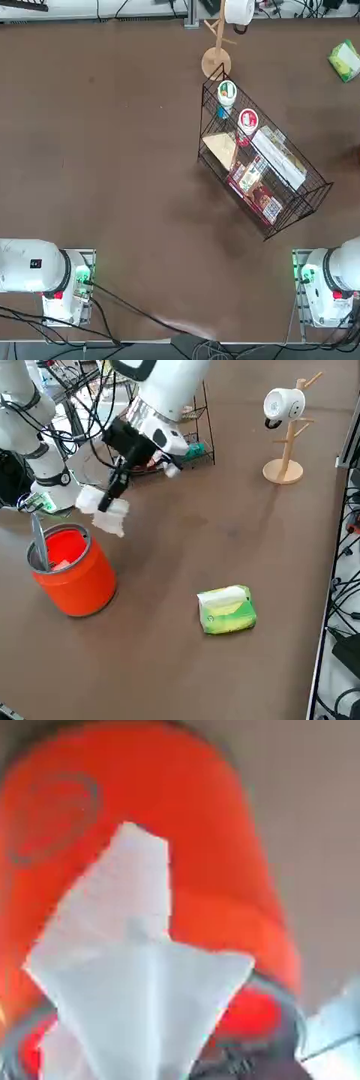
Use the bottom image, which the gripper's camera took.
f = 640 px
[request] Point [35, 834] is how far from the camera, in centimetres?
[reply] 34.7 centimetres
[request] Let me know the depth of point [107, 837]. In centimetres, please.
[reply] 32.2 centimetres
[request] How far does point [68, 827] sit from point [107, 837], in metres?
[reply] 0.027 metres
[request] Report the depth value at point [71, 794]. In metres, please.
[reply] 0.352 metres
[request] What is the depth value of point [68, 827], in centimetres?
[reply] 33.5 centimetres
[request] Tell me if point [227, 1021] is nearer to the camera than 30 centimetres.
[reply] No
